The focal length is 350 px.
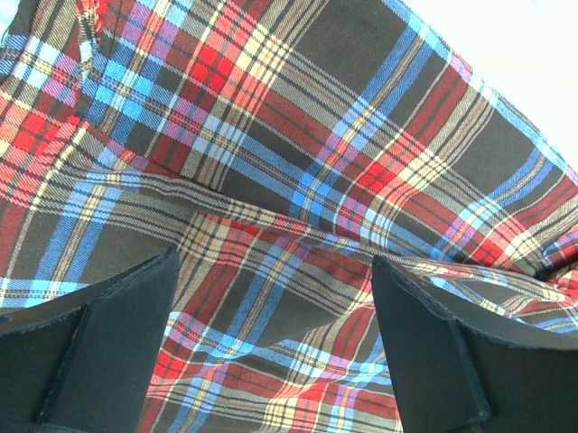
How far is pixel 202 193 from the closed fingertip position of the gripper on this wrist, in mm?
58

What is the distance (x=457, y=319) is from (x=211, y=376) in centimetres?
20.7

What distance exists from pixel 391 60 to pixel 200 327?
0.193 m

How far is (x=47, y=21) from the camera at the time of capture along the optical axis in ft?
0.513

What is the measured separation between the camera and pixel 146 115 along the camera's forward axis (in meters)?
0.166

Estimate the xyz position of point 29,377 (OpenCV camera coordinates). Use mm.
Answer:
(-48, 30, 65)

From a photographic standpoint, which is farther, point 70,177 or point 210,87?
point 210,87

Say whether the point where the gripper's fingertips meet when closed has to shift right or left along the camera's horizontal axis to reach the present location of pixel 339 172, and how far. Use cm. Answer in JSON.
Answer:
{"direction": "right", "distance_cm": 3.7}

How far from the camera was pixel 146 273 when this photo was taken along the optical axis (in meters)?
0.118

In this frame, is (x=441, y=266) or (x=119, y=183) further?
(x=441, y=266)

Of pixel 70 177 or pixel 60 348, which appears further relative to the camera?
pixel 70 177

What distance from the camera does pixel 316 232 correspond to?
190mm

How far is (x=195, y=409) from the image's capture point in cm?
24.9

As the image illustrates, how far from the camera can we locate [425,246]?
0.252 m

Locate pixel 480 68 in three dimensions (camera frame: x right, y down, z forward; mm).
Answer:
(123, -96, 222)

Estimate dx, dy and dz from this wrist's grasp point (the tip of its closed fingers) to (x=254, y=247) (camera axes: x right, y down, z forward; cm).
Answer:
(-1.5, 0.0, 6.8)

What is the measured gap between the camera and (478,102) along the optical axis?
209 mm

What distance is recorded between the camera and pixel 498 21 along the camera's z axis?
21.4cm

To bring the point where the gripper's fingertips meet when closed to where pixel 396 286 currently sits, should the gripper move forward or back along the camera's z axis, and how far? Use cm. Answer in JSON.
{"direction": "back", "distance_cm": 3.4}

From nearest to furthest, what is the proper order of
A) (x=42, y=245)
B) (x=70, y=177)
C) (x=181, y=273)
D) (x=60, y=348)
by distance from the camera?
(x=60, y=348), (x=70, y=177), (x=42, y=245), (x=181, y=273)

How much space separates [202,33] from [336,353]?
0.738ft

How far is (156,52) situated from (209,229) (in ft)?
0.306

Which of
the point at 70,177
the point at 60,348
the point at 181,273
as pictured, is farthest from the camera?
the point at 181,273

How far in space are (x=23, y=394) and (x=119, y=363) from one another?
37 mm

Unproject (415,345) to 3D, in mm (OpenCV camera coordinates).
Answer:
(36, 35, 98)

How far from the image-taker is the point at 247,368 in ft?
0.814

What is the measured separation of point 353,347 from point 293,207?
0.128m
